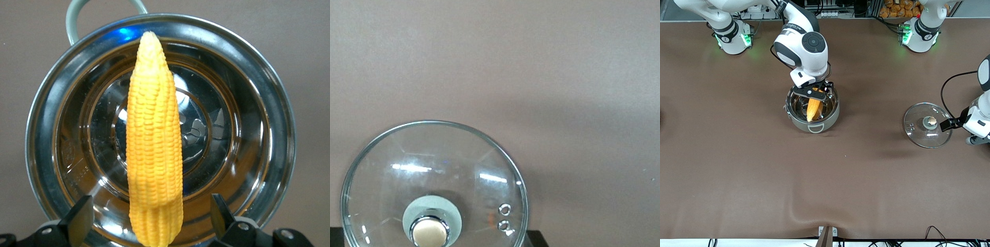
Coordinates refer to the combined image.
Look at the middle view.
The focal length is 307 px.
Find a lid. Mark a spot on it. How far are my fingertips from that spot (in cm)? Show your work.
Where the fingertips would meet: pixel (434, 246), depth ≈ 16.4 cm
Lid: pixel (436, 167), depth ≈ 38.4 cm
Ahead = object depth − fingertip depth = 38.4 − 16.4 = 22.0 cm
Right of the fingertips ≈ -1.2 cm
Down from the fingertips ≈ -1.7 cm
Distance = √(ahead² + right² + down²) = √(22.0² + (-1.2)² + (-1.7)²) = 22.1 cm
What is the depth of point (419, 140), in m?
0.38
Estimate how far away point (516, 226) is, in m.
0.39
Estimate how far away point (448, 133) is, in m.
0.38
